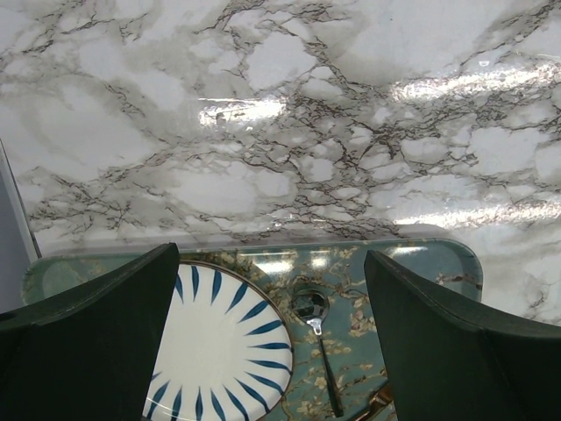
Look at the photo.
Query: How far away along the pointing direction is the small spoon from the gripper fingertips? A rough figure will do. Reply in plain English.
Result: About 56 millimetres, forward only.
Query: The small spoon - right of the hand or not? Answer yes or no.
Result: Yes
